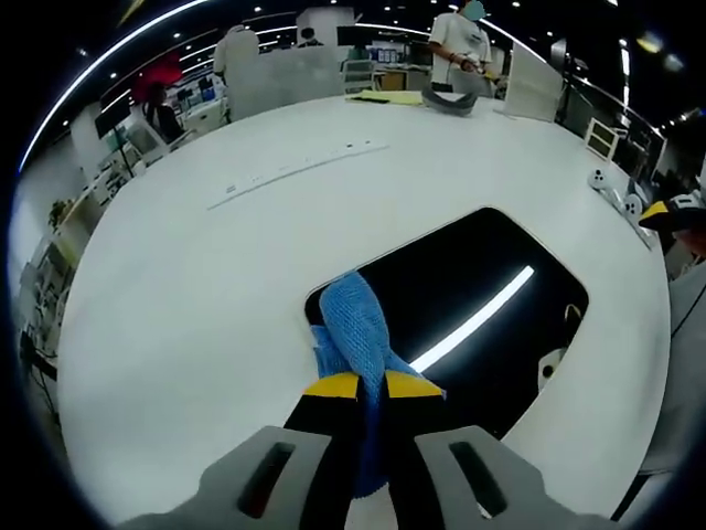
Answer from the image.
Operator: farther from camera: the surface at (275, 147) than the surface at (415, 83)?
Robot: Nope
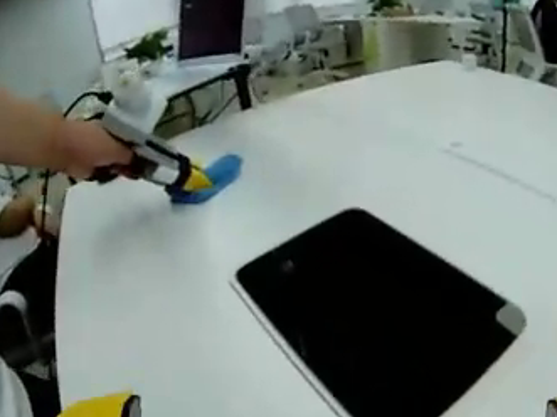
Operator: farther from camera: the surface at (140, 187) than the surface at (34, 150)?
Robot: Yep
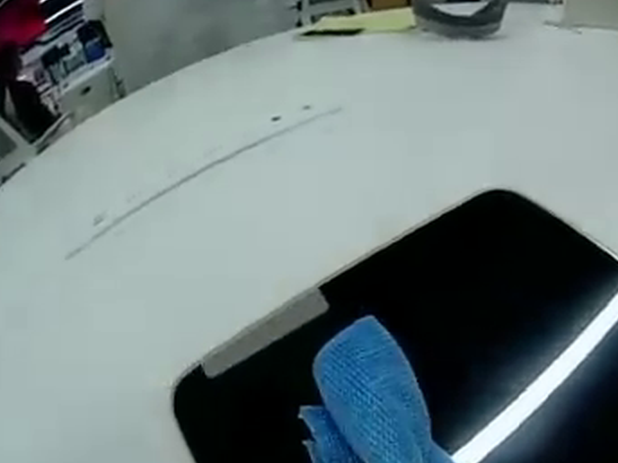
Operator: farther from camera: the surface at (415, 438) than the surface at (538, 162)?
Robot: Nope
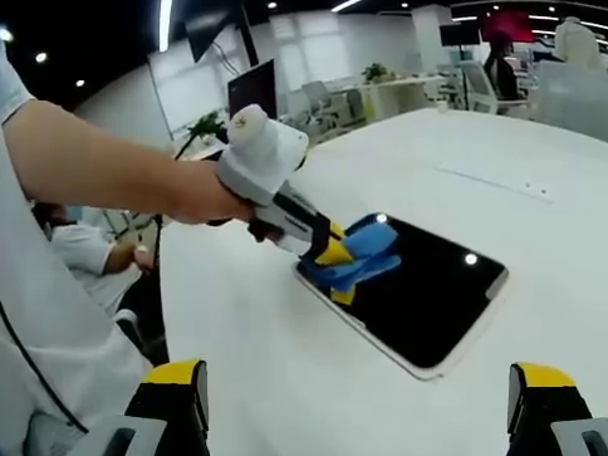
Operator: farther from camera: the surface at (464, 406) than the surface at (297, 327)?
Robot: Nope
